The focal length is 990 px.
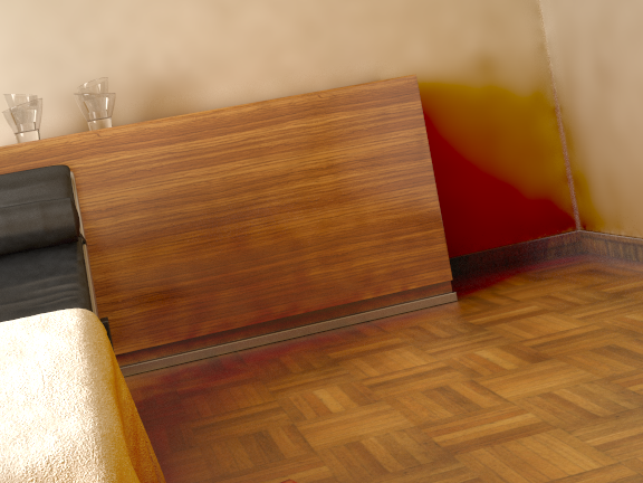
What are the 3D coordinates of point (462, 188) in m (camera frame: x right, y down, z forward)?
(0.62, -0.23, 4.34)

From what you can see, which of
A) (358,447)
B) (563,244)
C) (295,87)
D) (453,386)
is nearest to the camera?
(358,447)

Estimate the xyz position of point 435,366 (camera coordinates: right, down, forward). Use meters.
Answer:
(0.34, 0.37, 3.04)

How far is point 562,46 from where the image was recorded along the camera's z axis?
425 cm

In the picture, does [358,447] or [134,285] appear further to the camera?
[134,285]

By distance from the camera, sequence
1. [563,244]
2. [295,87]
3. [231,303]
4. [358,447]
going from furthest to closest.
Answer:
[563,244] > [295,87] > [231,303] > [358,447]

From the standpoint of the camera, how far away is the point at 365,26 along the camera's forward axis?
418 cm

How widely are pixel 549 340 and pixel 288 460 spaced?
104 cm

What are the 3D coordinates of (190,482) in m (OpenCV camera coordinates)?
(-0.31, 0.57, 2.41)

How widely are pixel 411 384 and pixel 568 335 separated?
561 mm

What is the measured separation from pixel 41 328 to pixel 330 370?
1.47 m

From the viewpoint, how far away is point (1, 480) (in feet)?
4.99

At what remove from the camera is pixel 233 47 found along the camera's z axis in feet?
13.3

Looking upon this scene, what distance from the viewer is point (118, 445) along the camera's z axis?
1605 mm

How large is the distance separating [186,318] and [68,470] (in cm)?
212

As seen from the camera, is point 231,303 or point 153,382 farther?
point 231,303

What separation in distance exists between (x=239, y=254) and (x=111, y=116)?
71cm

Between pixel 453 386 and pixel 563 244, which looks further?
pixel 563 244

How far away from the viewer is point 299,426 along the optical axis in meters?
2.69

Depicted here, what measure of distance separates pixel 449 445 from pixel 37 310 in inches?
44.4

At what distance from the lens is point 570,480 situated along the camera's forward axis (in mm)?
2039

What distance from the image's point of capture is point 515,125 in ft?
14.3

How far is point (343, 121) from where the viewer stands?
373 centimetres
